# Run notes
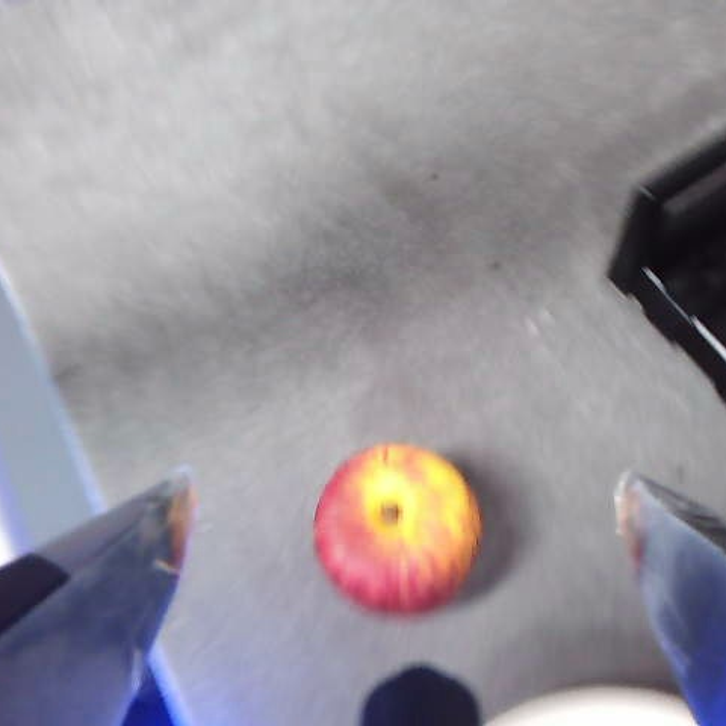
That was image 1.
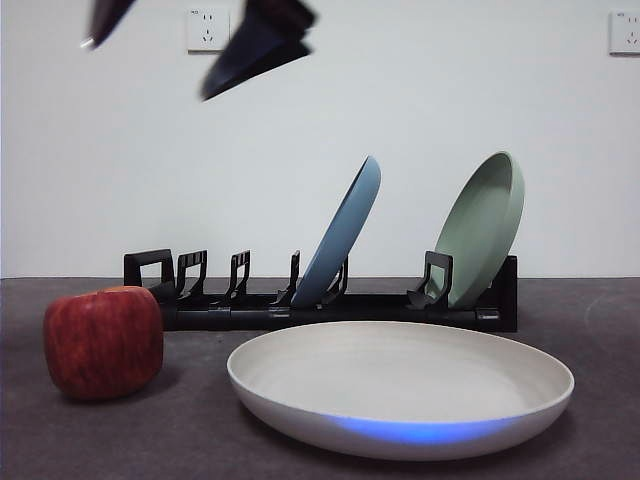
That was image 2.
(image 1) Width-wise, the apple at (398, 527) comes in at 6.8 centimeters.
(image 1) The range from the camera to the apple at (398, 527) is 27.1 centimeters.
